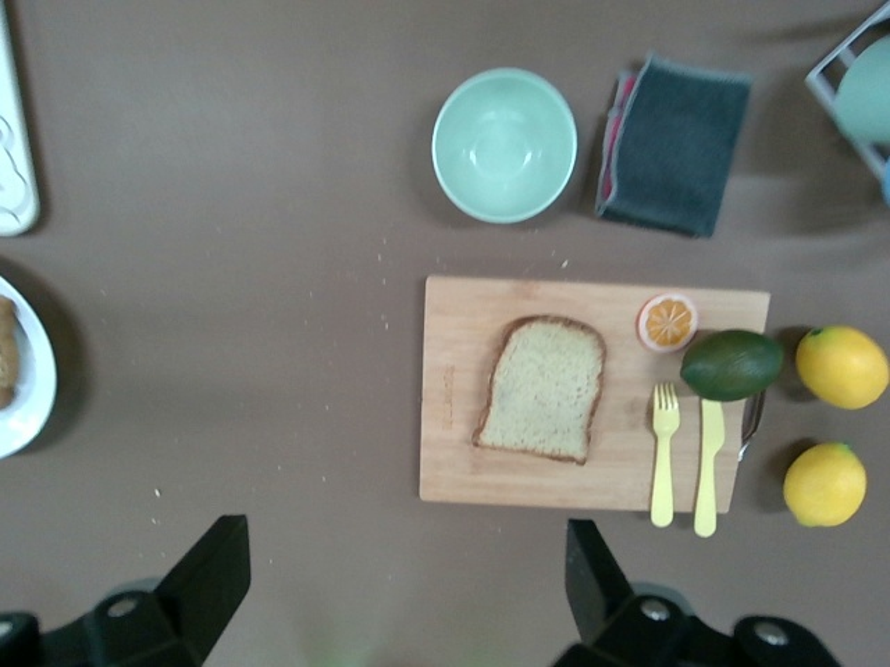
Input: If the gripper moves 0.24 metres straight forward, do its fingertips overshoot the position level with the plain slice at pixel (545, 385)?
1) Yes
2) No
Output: 2
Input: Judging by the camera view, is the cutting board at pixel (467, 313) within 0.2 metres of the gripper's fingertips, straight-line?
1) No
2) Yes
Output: 1
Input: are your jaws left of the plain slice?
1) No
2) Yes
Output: 2
